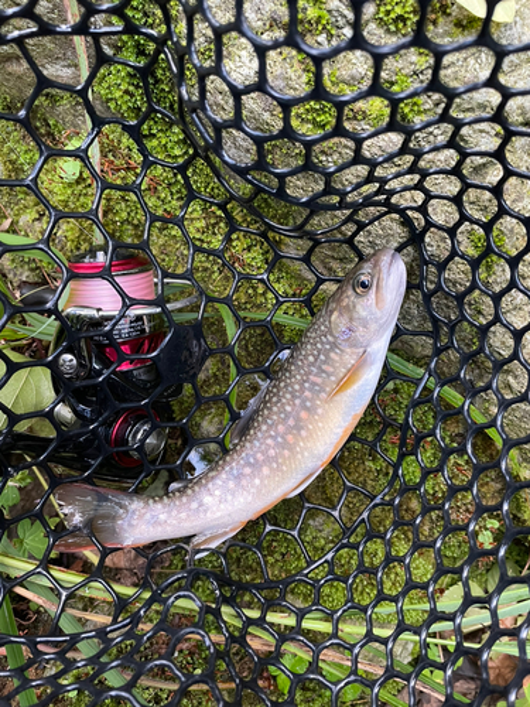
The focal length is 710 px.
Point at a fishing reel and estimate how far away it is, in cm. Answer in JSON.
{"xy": [116, 368], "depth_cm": 33.4}
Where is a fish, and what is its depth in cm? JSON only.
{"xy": [265, 430], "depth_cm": 32.3}
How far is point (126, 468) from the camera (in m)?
0.353
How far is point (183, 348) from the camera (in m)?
0.342
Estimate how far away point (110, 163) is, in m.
0.356
